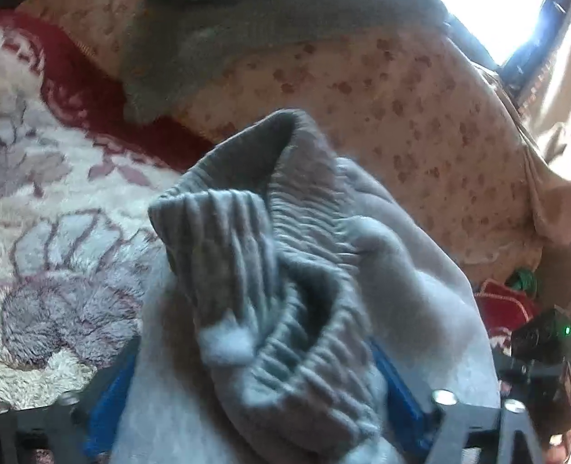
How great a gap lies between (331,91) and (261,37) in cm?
14.7

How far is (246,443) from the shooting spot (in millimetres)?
61

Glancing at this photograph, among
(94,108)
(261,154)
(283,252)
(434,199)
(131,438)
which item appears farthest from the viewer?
(434,199)

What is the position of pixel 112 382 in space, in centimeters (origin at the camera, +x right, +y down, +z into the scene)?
(-5.1, 4.4, 6.2)

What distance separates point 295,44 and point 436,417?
510 mm

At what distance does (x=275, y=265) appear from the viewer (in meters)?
0.091

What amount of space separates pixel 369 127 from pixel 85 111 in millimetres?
452

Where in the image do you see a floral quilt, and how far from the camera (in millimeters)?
(417, 114), 471 millimeters

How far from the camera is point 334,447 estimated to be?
0.184 feet

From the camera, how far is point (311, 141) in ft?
0.401

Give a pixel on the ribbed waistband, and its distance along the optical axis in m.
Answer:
(213, 246), 0.081 m

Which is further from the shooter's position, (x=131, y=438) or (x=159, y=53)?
(x=159, y=53)

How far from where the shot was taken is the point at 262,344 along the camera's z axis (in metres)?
0.075

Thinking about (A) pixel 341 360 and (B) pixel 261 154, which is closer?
(A) pixel 341 360

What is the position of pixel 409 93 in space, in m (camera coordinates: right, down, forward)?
(0.243, -0.272, 0.456)

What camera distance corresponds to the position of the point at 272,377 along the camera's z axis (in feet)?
0.222

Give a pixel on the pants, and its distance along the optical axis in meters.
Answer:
(258, 364), 0.069 meters

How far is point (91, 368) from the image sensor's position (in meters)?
0.094

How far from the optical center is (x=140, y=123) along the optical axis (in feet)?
1.083

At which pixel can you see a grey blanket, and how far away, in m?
(258,27), 0.346 m

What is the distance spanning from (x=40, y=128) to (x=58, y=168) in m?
0.110

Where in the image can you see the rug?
[8, 228]
